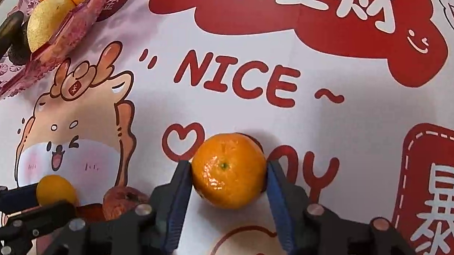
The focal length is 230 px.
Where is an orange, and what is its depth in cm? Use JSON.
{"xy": [228, 163], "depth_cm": 10.4}
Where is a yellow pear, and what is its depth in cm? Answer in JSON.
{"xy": [52, 10], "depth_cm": 16.4}
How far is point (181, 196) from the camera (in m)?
0.093
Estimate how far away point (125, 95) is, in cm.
17.6
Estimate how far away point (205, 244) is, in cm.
12.0
